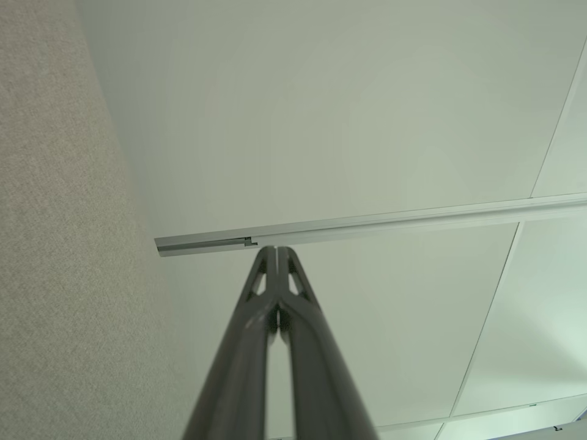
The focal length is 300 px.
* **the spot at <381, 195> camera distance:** 30 inches
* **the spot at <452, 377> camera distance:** 47 inches
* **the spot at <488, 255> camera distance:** 36 inches
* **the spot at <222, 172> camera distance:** 27 inches
